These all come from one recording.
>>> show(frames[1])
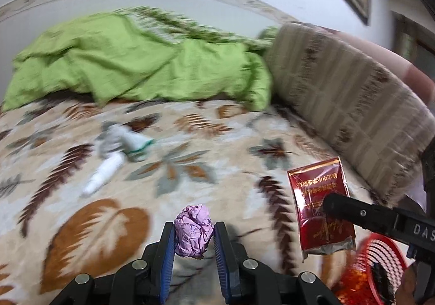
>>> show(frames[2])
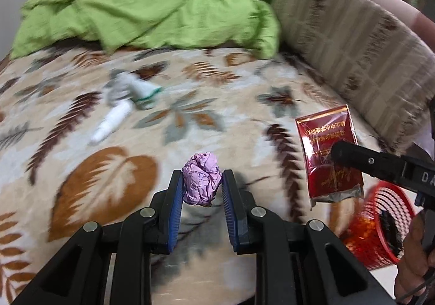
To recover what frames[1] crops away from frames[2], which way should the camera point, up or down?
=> down
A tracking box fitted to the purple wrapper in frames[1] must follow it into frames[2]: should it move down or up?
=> up
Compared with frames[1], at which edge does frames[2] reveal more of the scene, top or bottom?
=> bottom
